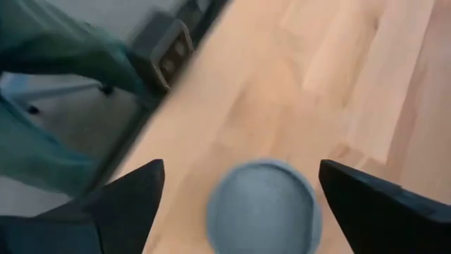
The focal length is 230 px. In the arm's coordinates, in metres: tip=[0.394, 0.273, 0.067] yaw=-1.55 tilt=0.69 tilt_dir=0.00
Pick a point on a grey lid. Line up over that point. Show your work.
Grey lid: at (263, 212)
Spot straight below the gripper: (242, 174)
Error right in the picture: about 0.012 m
Error up in the picture: about -0.020 m
Picture right, in the arm's axes = (cos(yaw), sin(yaw)) = (cos(-1.55), sin(-1.55)) = (0.021, -1.000)
Picture up, in the arm's axes = (-sin(yaw), cos(yaw)) = (1.000, 0.021)
Move = error right * picture right + error up * picture up = 0.012 * (0.021, -1.000) + (-0.020) * (1.000, 0.021) = (-0.020, -0.012) m
New position = tip + move = (0.394, 0.273) + (-0.020, -0.012) = (0.374, 0.261) m
Length of the move = sqrt((-0.020)^2 + (-0.012)^2) = 0.023 m
Lined up before moving (within 0.02 m)? 0.023 >= 0.02, so no
